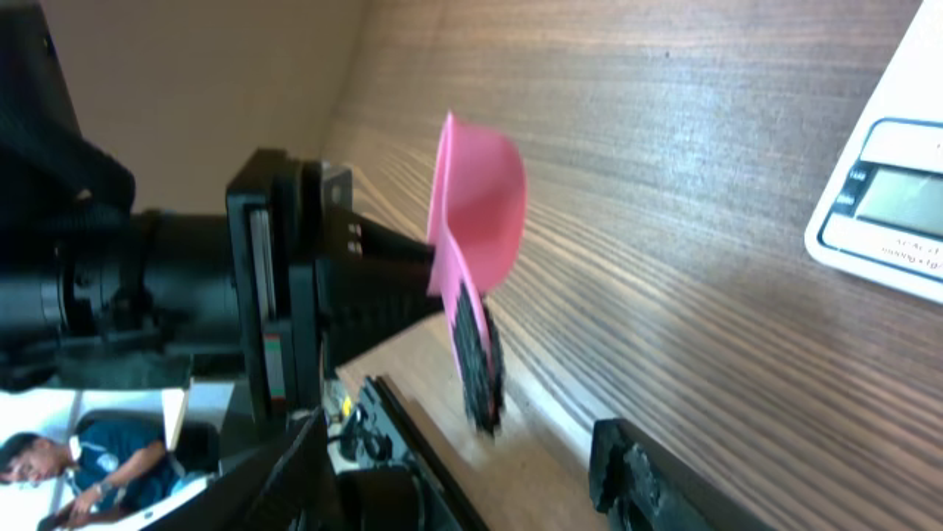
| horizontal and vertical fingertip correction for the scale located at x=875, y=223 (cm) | right by 16.5, then up by 0.7 |
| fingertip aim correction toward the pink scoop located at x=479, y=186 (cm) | right by 0.4, then up by 2.4 |
